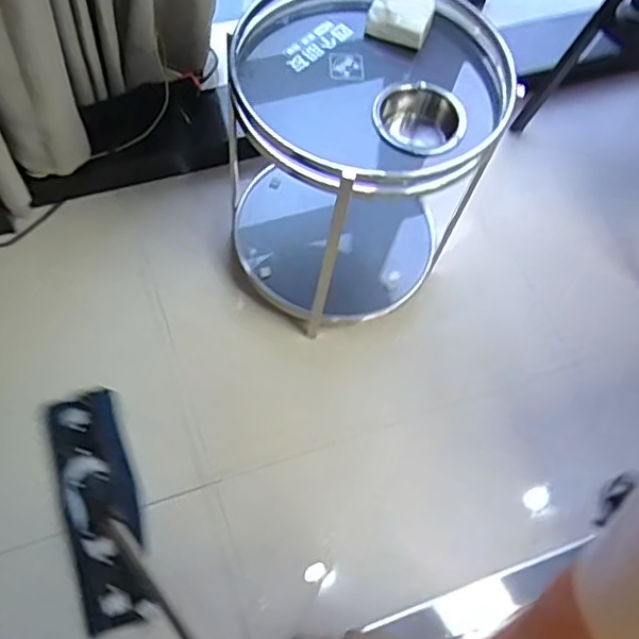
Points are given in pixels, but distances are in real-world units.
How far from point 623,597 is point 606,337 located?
3.935 feet

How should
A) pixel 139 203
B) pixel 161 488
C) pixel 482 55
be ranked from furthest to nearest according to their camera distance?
1. pixel 139 203
2. pixel 161 488
3. pixel 482 55

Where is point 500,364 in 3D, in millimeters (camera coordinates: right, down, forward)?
(383, 95, 1373)

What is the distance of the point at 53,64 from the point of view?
3.963ft

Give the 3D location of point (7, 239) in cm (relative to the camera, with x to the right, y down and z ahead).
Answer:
(-70.3, -17.9, 138.6)

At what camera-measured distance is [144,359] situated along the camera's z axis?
133.0 cm

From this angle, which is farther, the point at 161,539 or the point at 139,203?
the point at 139,203

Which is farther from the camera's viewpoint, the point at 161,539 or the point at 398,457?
the point at 398,457

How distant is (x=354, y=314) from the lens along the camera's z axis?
4.430 feet

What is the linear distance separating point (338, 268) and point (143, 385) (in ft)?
1.55

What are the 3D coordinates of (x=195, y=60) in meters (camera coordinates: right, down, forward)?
(-0.310, -0.643, 1.551)

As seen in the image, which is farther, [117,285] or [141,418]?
[117,285]

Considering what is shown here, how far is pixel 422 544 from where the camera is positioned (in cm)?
125.6

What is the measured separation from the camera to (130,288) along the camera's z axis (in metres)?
1.42

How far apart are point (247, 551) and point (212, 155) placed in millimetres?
931

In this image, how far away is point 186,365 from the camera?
4.326 feet

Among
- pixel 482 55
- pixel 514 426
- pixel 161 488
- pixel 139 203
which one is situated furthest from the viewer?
pixel 139 203

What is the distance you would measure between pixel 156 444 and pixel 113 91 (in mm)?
840

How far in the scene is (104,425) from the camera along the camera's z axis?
4.042 ft

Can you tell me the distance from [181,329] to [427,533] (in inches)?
25.92

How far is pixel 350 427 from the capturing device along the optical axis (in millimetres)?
1307

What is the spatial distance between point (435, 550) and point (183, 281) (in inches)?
30.61

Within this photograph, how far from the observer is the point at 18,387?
1.33 metres
